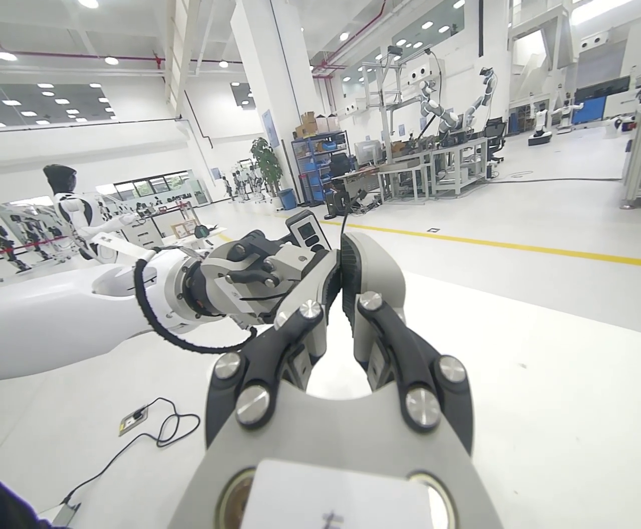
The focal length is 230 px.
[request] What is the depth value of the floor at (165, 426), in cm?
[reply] approximately 113.2 cm
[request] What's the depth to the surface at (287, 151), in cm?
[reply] approximately 469.6 cm
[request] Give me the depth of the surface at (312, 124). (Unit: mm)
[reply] approximately 4518 mm
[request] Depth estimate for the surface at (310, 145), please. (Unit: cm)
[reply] approximately 460.2 cm
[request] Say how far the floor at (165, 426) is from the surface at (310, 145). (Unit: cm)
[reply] approximately 460.6 cm
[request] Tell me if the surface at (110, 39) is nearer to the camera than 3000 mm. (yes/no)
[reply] no
